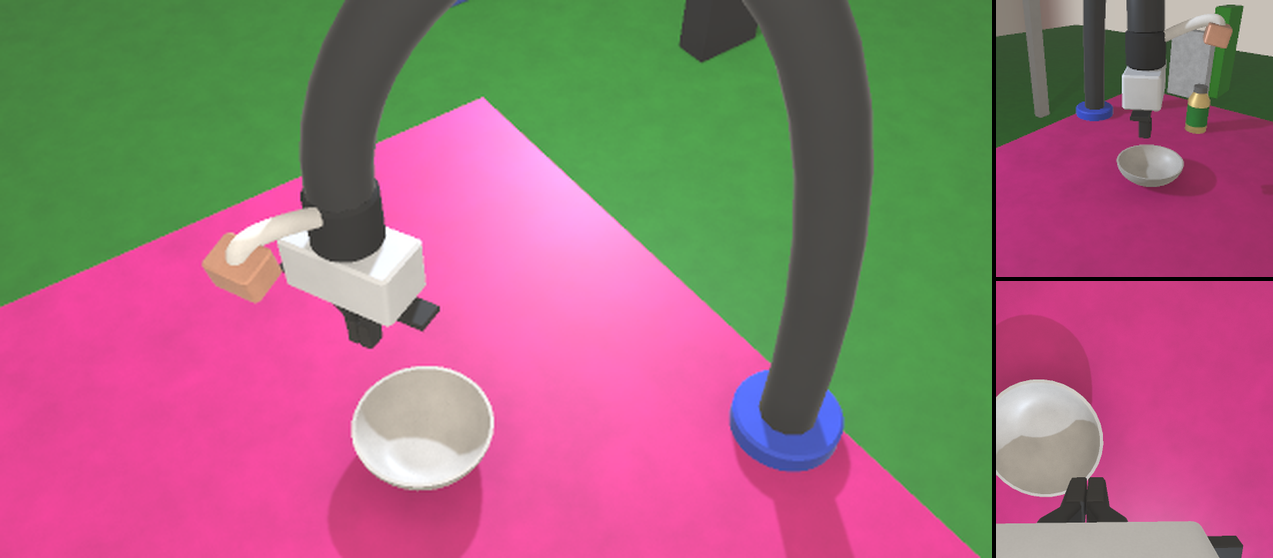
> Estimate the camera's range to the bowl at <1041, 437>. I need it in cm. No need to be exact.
approx. 24 cm
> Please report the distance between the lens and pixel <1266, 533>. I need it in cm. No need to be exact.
approx. 30 cm
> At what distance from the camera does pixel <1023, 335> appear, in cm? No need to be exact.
approx. 22 cm
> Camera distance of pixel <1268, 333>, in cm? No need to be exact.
approx. 25 cm
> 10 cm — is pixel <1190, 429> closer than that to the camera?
no
